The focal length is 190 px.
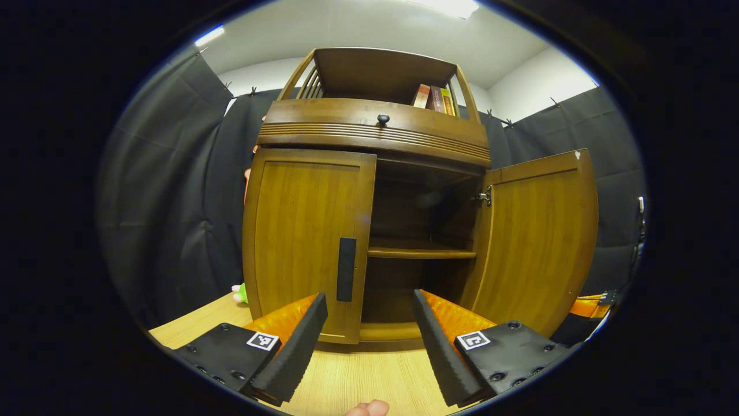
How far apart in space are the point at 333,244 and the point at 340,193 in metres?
0.115

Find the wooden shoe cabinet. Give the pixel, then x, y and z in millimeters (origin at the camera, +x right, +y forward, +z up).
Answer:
[369, 130], at (2, 359, 195)

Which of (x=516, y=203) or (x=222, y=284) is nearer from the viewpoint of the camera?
(x=516, y=203)

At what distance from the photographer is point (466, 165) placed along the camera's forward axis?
0.377 m

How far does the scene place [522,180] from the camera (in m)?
0.247

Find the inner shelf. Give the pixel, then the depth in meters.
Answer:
[422,253], 0.370 meters

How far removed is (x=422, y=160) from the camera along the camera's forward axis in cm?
37.6

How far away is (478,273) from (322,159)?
44.6 centimetres

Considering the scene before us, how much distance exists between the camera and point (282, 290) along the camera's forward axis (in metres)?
0.338

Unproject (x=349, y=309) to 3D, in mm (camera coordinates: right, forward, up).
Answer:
(-42, 348, -243)

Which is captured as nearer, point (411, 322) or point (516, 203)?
point (516, 203)

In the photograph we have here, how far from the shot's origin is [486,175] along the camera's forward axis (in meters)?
0.359

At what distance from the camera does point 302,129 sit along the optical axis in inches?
13.69

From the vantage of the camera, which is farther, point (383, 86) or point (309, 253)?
point (383, 86)

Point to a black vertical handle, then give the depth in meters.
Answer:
(346, 268), 0.317 meters

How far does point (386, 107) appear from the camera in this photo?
36.8cm

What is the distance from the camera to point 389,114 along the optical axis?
1.202ft

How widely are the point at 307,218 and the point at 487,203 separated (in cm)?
38.7

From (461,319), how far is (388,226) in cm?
62.6

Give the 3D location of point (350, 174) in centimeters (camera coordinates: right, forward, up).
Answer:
(-3.8, 36.0, 8.3)
